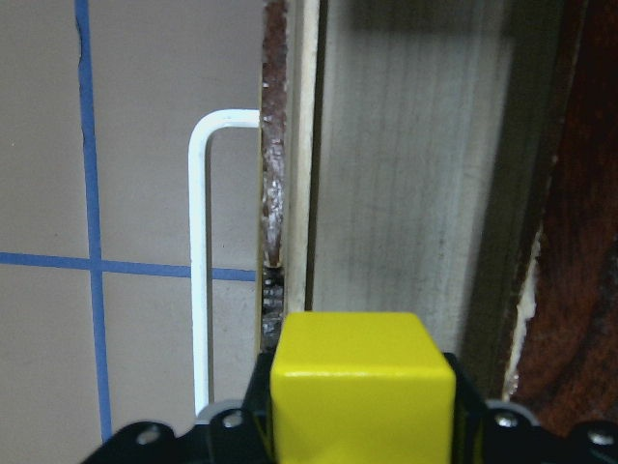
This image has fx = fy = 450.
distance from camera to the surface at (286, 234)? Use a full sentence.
Relative to the camera, the surface at (286, 234) sits at a depth of 6.8 inches.
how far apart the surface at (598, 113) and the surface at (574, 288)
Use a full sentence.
The surface at (598, 113) and the surface at (574, 288) sit about 2.4 inches from each other.
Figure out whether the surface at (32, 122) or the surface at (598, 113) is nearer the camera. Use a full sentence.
The nearer to the camera, of the surface at (598, 113) and the surface at (32, 122), is the surface at (598, 113).
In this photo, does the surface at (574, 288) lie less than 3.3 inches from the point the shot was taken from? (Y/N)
N
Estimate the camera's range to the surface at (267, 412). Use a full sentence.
The surface at (267, 412) lies at roughly 4.6 inches from the camera.
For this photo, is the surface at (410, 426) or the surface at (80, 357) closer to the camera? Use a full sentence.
For the surface at (410, 426) versus the surface at (80, 357), closer to the camera is the surface at (410, 426).
